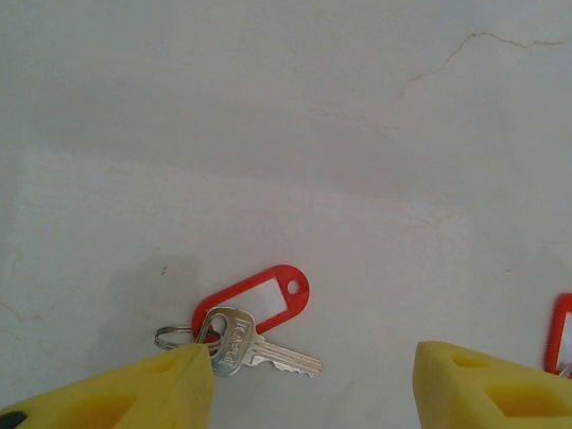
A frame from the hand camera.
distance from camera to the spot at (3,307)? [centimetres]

14.3 centimetres

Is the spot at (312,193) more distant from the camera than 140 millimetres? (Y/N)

Y

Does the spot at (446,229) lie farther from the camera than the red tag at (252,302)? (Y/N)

Y

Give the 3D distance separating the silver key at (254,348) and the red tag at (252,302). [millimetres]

18 millimetres

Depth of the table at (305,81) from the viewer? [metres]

0.187 metres

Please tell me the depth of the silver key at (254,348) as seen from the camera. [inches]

6.5 inches

